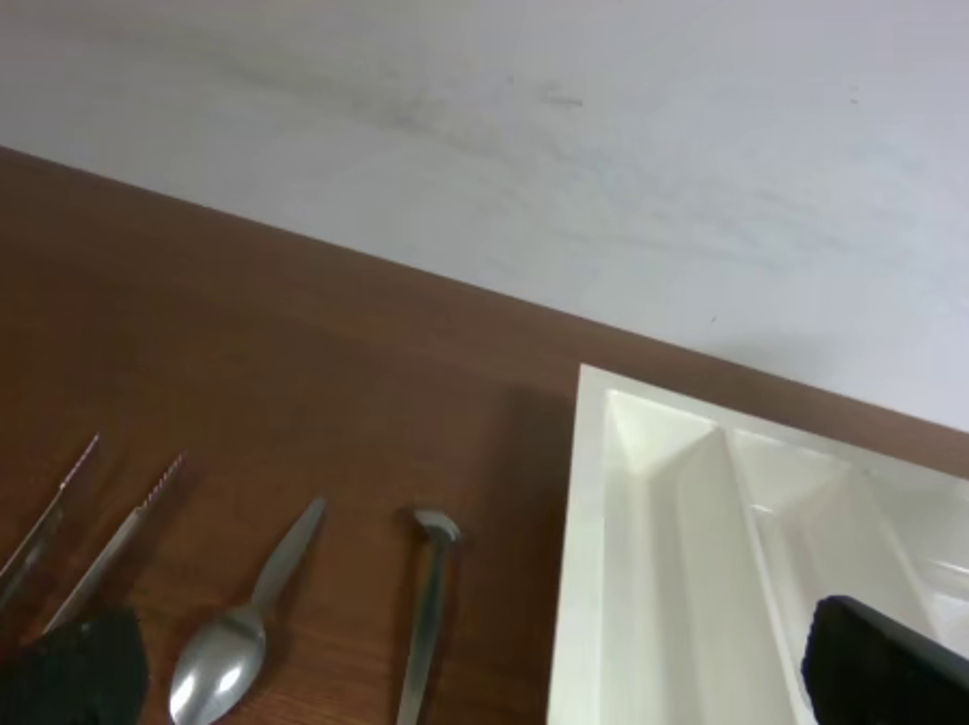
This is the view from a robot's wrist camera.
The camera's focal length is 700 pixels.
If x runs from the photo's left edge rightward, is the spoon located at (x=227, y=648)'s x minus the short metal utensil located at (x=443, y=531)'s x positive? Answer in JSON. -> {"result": "no"}
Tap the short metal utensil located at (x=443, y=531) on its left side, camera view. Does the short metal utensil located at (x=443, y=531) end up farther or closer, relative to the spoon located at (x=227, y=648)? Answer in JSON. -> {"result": "farther"}
